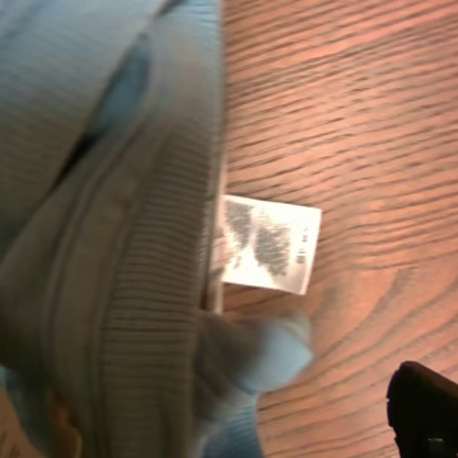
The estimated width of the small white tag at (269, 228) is 3.6 cm.
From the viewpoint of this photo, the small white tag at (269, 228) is 16.3 cm away.
